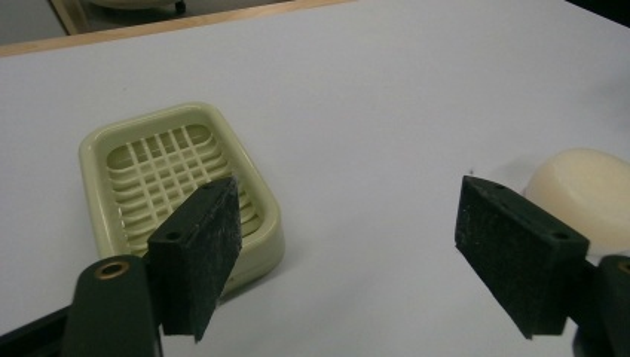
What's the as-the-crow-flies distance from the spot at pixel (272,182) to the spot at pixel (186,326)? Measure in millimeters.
Estimated: 154 millimeters.
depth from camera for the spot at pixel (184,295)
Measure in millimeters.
The depth is 67 millimeters.
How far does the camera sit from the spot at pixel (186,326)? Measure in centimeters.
It's roughly 6.9 centimeters from the lens.
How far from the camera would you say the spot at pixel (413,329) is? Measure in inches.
Estimated at 6.5 inches.
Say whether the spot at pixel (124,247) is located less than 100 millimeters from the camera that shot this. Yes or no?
No.
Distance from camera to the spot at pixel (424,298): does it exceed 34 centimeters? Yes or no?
No.
